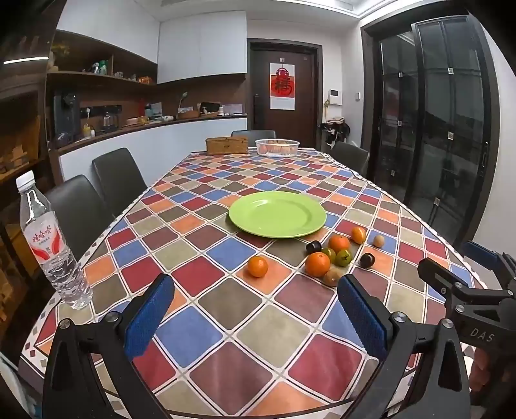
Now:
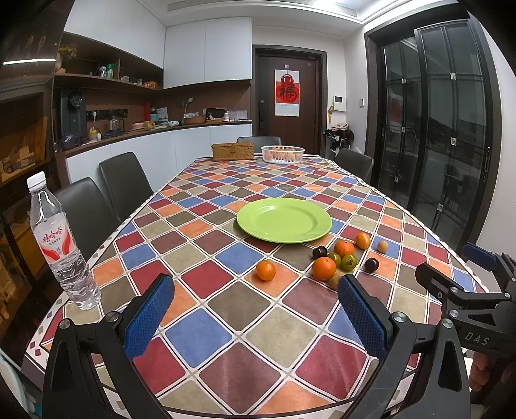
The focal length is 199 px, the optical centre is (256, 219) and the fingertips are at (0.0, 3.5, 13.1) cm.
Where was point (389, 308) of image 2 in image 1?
[386, 306]
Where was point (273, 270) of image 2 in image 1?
[265, 266]
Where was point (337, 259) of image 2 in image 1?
[332, 254]
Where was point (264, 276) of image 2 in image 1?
[256, 272]
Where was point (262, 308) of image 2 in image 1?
[253, 305]
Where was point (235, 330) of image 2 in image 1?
[226, 328]
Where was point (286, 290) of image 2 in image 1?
[279, 287]
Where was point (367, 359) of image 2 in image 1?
[362, 359]
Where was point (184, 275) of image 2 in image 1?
[175, 272]
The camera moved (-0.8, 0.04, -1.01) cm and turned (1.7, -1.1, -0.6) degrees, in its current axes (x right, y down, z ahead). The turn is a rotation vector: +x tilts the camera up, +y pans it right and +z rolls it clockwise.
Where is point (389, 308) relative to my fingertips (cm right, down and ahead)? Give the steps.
In image 1: (386, 306)
Lens distortion: too large to triangulate
Depth ≈ 23.0 cm
Right of the camera ≈ 20.4 cm
Down from the camera ≈ 13.7 cm
Offset = (right, down, depth) - fingertips = (20.4, 13.7, 23.0) - (0.0, 3.5, 13.1) = (20.4, 10.2, 9.9) cm
Between the fingers? no
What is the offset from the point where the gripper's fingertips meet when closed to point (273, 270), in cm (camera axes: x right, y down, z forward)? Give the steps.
In image 1: (265, 266)
Lens distortion: small
Without the rotation = (265, 266) rotated by (-1.7, 1.1, 0.6) degrees = (268, 272)
Disparity in x = 268 - 273 = -5 px, too small to triangulate
Depth ≈ 30.0 cm
Right of the camera ≈ 2.7 cm
Down from the camera ≈ 8.0 cm
Offset = (right, down, depth) - fingertips = (2.7, 8.0, 30.0) - (0.0, 3.5, 13.1) = (2.7, 4.5, 16.9) cm
Between the fingers? no
